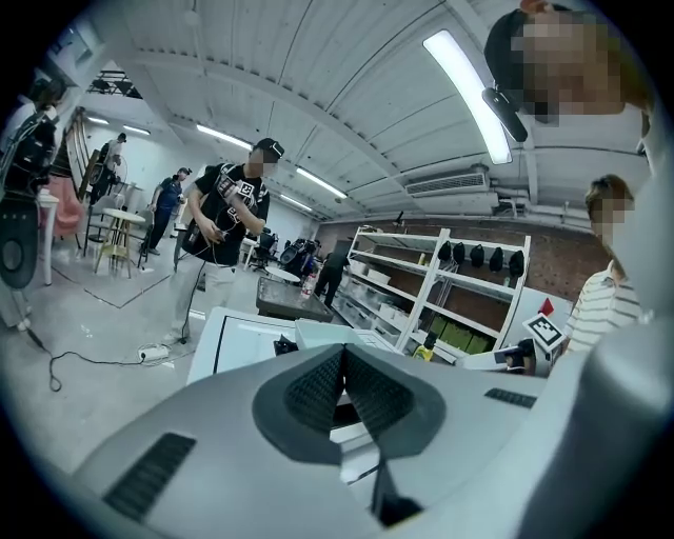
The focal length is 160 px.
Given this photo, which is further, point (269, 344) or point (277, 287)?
point (277, 287)

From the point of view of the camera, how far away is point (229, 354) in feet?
1.025

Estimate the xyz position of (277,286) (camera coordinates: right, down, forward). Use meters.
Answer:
(-0.617, 0.176, 1.457)

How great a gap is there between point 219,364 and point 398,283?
292.3cm

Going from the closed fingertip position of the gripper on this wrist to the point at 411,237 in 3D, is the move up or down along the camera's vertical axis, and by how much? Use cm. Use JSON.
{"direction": "up", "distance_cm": 53.4}

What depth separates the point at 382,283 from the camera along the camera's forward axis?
259.0 centimetres

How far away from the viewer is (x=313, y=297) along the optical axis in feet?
5.332

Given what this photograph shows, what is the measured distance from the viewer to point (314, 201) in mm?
5173

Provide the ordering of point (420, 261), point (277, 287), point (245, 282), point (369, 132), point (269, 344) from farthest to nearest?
point (245, 282) → point (420, 261) → point (369, 132) → point (277, 287) → point (269, 344)

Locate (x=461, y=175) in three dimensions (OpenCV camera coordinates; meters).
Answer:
(1.561, -1.218, 1.594)

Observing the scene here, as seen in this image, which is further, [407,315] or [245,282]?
[245,282]

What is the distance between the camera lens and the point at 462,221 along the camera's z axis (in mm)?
2239

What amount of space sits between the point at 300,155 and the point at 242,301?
10.163 ft

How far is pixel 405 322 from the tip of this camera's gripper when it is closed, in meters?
2.145

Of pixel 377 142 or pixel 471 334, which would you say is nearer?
pixel 471 334

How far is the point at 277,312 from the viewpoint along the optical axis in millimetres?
1067

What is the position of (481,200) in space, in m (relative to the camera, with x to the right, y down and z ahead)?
(1.936, -0.944, 1.669)

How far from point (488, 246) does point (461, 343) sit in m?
1.151

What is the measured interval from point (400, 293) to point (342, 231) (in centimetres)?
368.4

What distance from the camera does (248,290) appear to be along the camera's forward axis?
2.707 meters

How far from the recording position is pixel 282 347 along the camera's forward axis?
31.3 centimetres

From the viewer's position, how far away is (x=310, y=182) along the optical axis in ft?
13.129

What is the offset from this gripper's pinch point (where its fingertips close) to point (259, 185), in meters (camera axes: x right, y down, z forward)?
(-0.537, -0.589, 0.778)

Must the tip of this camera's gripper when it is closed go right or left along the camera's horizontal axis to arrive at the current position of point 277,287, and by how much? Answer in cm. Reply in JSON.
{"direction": "left", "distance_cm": 60.9}

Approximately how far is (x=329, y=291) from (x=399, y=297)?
1.248 m

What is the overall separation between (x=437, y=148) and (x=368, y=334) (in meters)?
2.363

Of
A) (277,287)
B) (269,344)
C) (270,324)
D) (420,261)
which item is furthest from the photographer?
(420,261)
